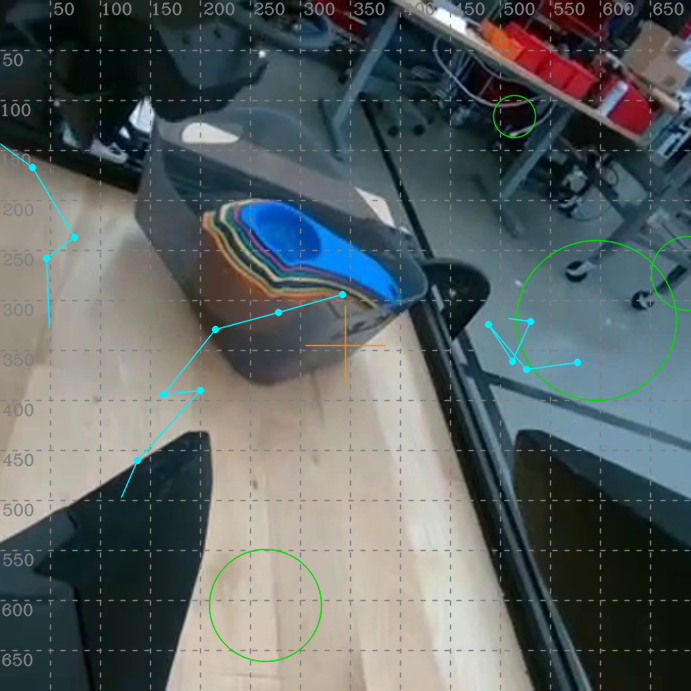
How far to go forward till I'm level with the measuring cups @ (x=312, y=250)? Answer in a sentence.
Measured along the approach axis, the fingertips are short of the measuring cups @ (x=312, y=250) by 29.8 cm.
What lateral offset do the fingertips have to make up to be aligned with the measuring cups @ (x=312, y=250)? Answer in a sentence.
The side-to-side move that centers the gripper on the measuring cups @ (x=312, y=250) is 0.4 cm to the left.
